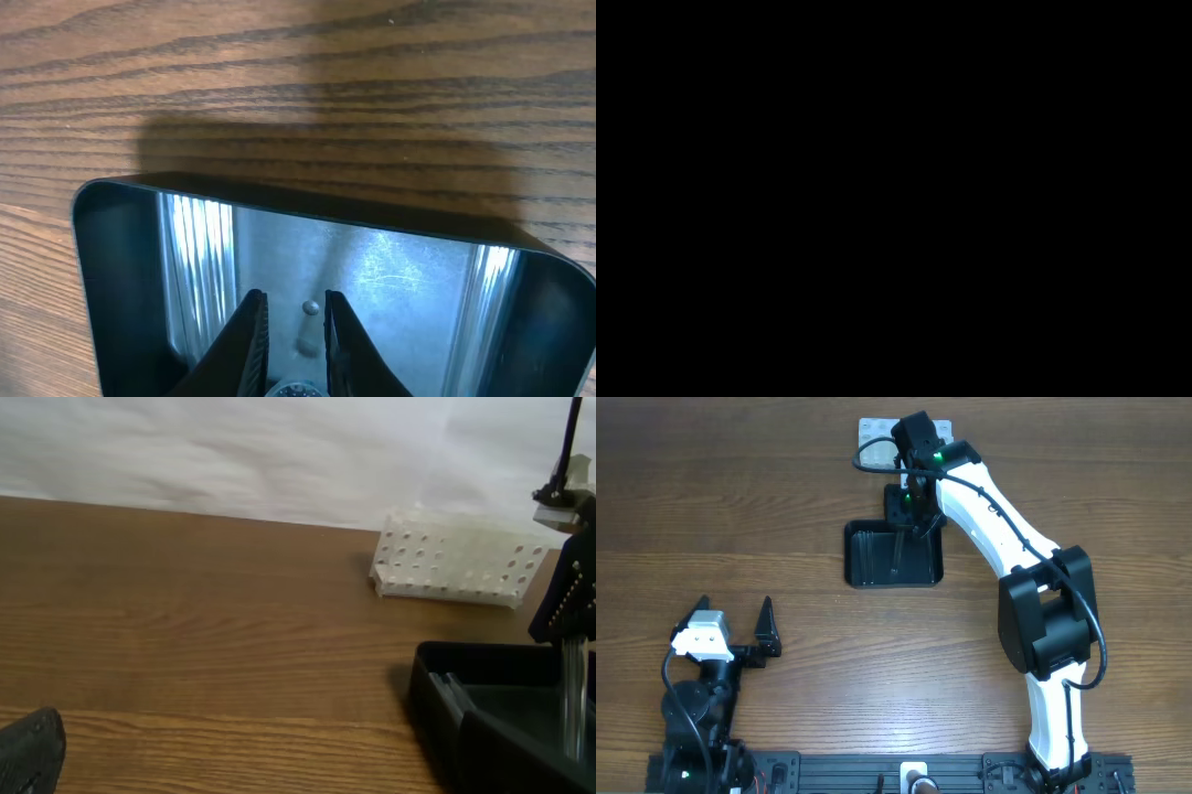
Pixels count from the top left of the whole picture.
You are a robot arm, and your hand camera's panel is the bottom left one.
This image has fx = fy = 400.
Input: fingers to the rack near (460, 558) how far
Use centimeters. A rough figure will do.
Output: The gap from the gripper tips to the rack near (460, 558) is around 44 cm.
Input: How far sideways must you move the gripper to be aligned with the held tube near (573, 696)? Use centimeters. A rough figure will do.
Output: The left/right displacement of the held tube near (573, 696) relative to the tool tip is 23 cm to the right.
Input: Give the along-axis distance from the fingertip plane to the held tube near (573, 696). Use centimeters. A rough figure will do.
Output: Looking down the gripper's axis, the fingertips are behind the held tube near (573, 696) by 16 cm.
